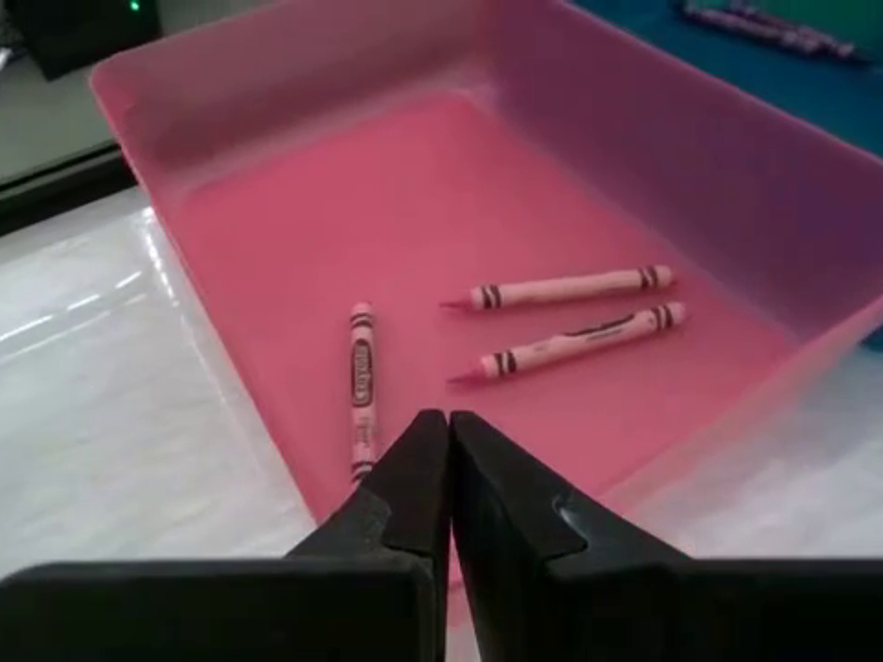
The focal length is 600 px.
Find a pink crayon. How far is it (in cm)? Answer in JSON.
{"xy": [653, 320], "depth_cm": 23.1}
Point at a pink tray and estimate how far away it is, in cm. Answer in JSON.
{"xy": [396, 149], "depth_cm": 31.4}
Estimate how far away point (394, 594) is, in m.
0.04
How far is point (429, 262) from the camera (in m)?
0.26
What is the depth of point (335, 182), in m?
0.30
